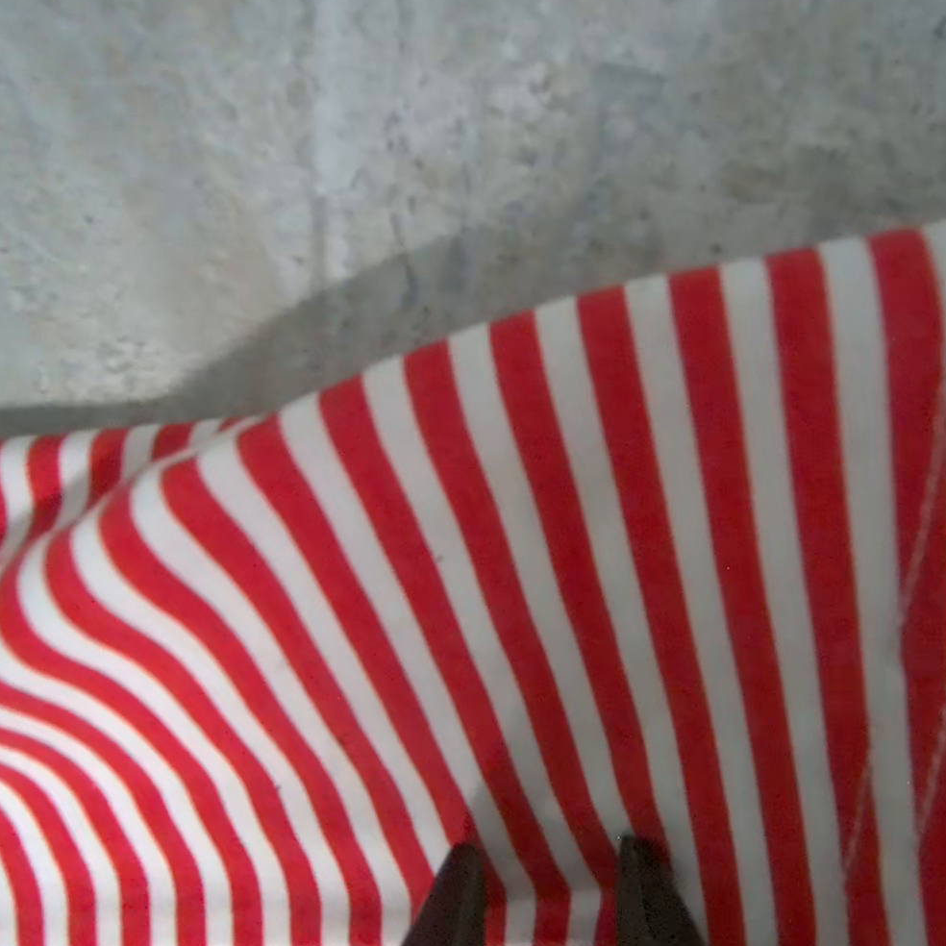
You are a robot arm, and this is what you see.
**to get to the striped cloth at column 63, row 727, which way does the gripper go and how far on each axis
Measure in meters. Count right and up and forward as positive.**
-0.070, 0.017, 0.011

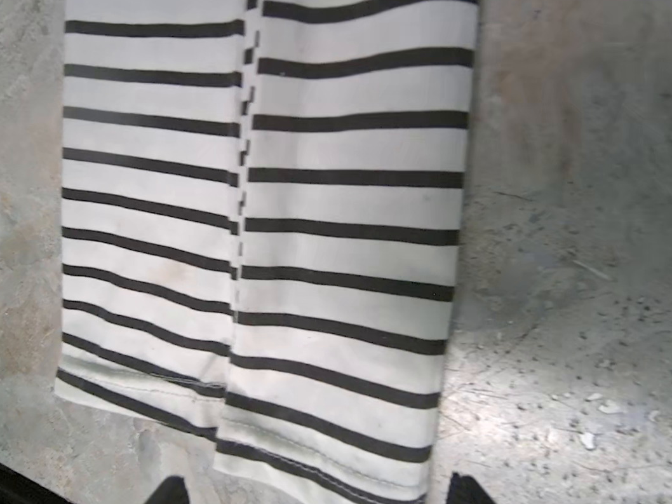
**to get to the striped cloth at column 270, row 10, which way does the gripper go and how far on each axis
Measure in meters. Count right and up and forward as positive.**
-0.015, 0.092, 0.133

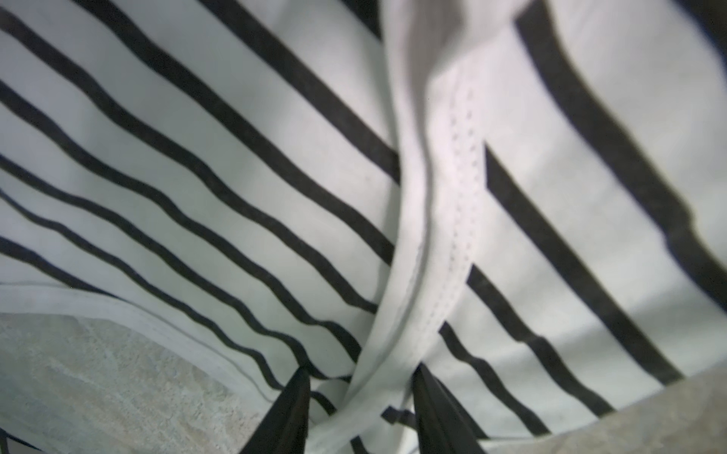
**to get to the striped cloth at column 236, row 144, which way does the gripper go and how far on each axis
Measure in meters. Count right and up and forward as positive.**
-0.032, 0.077, 0.009

